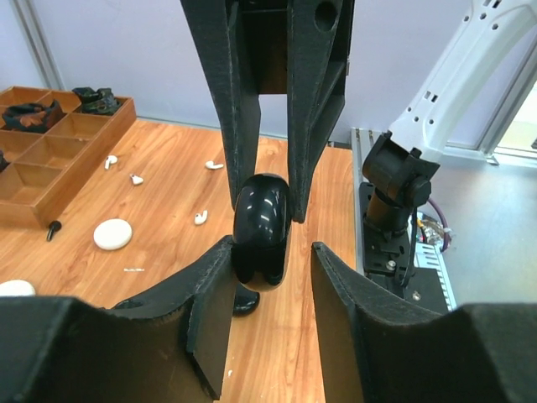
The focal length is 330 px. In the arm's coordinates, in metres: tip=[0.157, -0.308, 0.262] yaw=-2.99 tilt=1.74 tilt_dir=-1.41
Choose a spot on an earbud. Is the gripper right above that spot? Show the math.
Earbud: at (200, 218)
Where the gripper would land: (272, 245)
Offset right in the image: about -0.107 m
Offset up in the image: about 0.263 m
Image right, in the arm's axes = (cos(yaw), sin(yaw)) = (cos(-2.99), sin(-2.99)) = (-0.989, -0.151)
Image up, in the arm's axes = (-sin(yaw), cos(yaw)) = (0.151, -0.989)
Move = offset right * image right + offset up * image up = -0.107 * (-0.989, -0.151) + 0.263 * (0.151, -0.989) = (0.146, -0.244) m
New position = tip + move = (0.157, -0.308) + (0.146, -0.244) = (0.303, -0.552) m
Distance to move = sqrt(0.146^2 + (-0.244)^2) = 0.284 m
Lined up (within 0.02 m)? 0.284 >= 0.02, so no
